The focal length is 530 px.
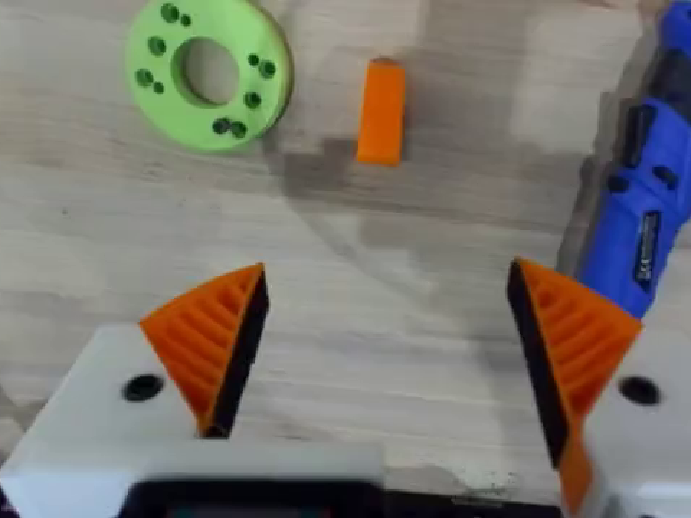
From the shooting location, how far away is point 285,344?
394mm

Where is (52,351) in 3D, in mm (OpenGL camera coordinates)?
(-218, -69, -407)

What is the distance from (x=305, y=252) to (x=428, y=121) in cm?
11.9

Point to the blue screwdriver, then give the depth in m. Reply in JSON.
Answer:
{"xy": [658, 158], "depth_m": 0.286}

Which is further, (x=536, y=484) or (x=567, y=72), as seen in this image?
(x=536, y=484)

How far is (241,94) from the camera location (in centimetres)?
30.3

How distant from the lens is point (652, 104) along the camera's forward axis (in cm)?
28.3

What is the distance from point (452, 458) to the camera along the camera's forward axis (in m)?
0.43

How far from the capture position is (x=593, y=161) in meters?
0.33

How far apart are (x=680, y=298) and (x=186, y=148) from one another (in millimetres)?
352

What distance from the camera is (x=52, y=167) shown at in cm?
34.8

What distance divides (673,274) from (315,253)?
24.8 cm

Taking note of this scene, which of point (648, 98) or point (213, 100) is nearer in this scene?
point (648, 98)

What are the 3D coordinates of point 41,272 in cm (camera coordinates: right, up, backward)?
(-21.2, -0.9, -38.0)

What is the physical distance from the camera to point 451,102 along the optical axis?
1.038 feet

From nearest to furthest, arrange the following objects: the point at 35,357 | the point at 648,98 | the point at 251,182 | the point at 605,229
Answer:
the point at 648,98
the point at 605,229
the point at 251,182
the point at 35,357

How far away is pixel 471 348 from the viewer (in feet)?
1.27

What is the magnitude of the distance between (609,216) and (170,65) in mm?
271
